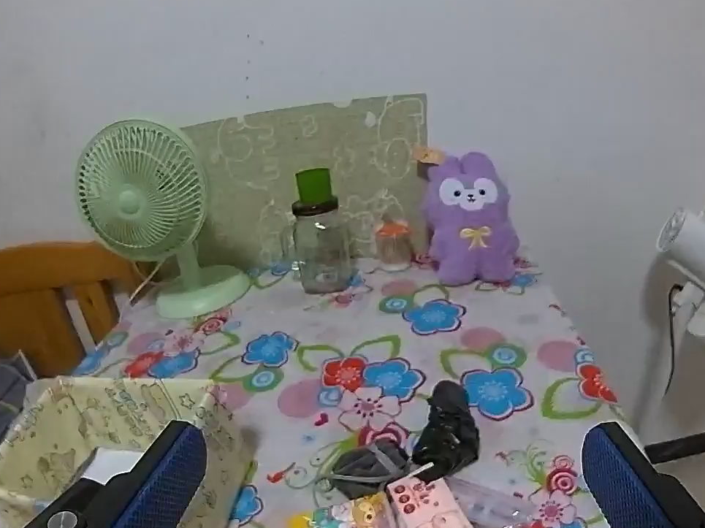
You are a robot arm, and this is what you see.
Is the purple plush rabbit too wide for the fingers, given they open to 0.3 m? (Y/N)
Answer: N
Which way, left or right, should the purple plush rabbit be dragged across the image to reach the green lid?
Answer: left
